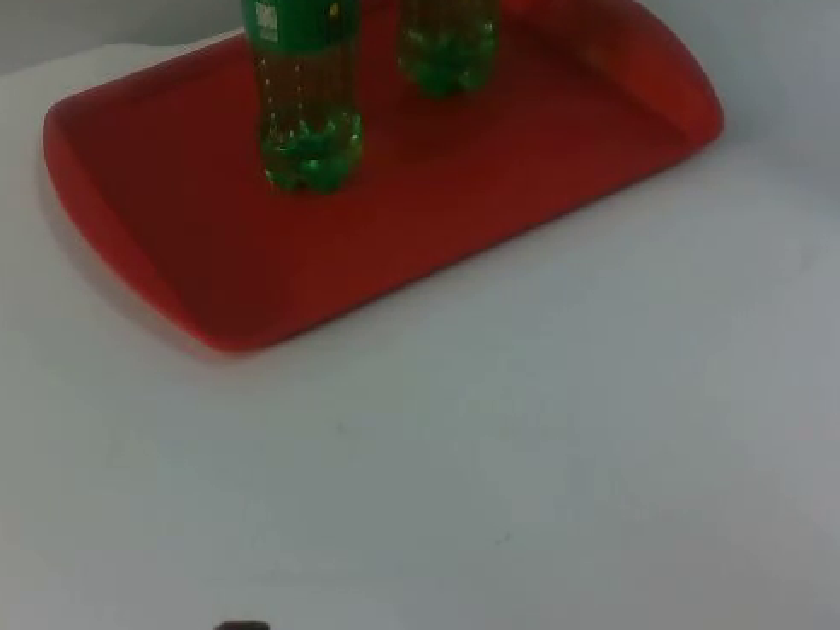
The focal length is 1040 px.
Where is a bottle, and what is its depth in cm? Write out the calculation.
Position in the image: (299, 17)
Endpoints: (257, 85), (354, 82)
Span in pixels = √((354 − 257)² + (85 − 82)²) = 97 px
True span ≈ 5.3 cm
Depth = focal length × true span / span in pixels = 1040 × 5.3 / 97 = 56.8 cm
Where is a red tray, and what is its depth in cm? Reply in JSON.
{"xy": [595, 103], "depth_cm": 65.8}
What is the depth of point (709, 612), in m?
0.43
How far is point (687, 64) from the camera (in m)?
0.64
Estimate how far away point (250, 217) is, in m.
0.60
